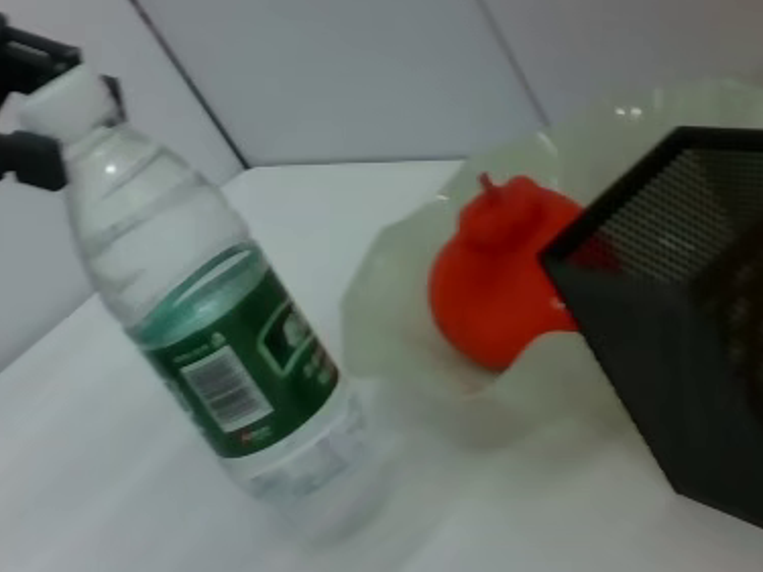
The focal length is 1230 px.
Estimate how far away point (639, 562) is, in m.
0.424
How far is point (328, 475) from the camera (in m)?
0.541
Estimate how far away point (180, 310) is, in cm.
47.3
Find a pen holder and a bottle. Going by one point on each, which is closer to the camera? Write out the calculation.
Pen holder: at (733, 283), depth ≈ 34.7 cm
Bottle: at (178, 269), depth ≈ 47.2 cm
Compare the depths: 34.7 < 47.2
Closer to the camera: pen holder
